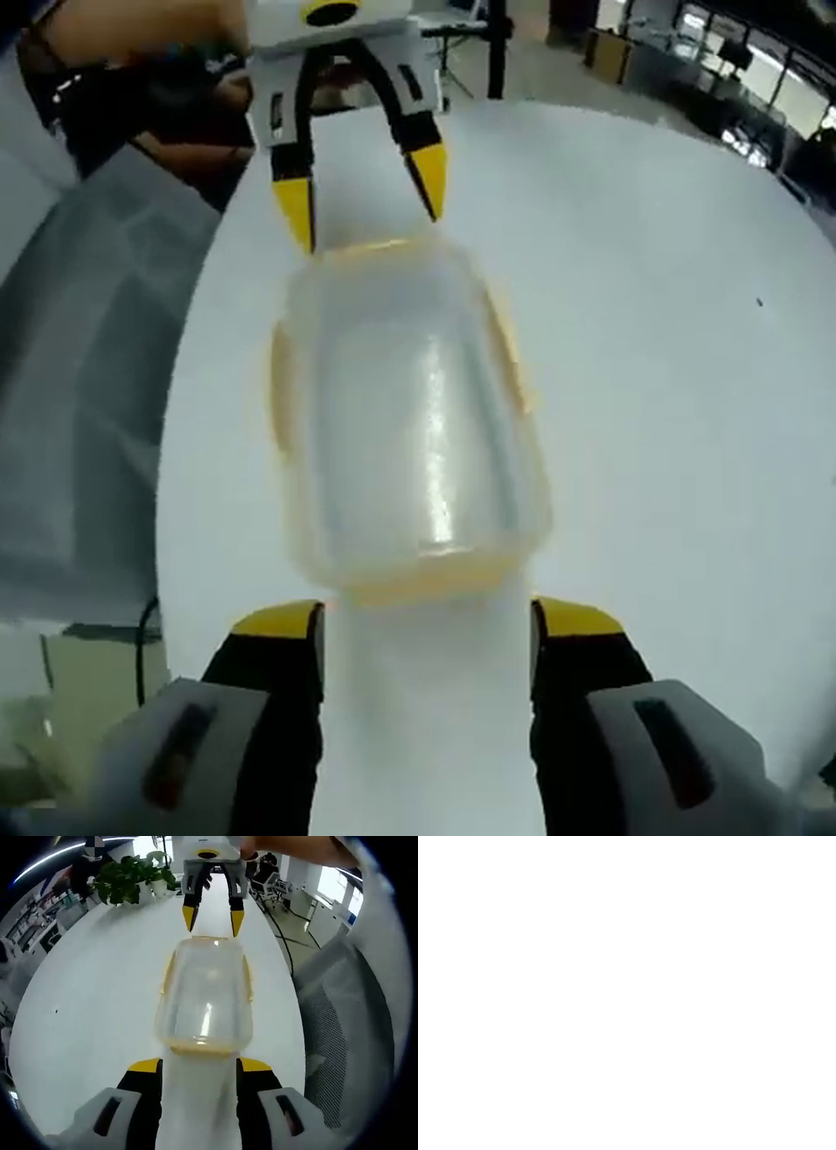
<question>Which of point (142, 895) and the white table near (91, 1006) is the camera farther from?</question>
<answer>That's point (142, 895).</answer>
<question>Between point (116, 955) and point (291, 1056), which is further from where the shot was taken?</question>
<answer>That's point (116, 955).</answer>
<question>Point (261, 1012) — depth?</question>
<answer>It's 9.0 in away.</answer>
